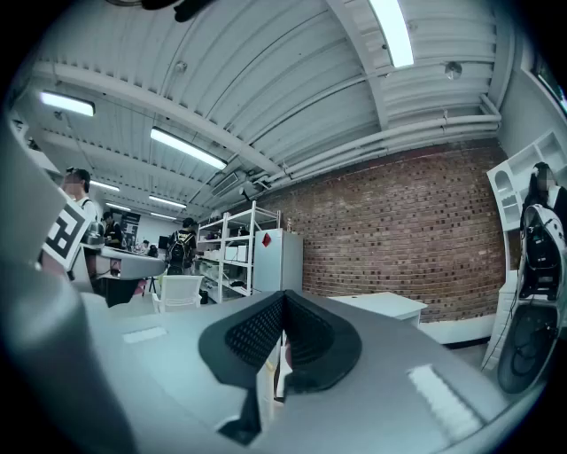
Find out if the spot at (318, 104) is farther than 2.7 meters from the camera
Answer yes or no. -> No
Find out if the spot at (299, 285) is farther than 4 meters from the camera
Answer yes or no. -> No
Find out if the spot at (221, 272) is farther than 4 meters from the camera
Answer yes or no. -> No
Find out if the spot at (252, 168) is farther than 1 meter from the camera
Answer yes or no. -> Yes
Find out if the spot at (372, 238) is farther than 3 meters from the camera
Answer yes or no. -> No
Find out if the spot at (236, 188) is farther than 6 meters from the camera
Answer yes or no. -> No
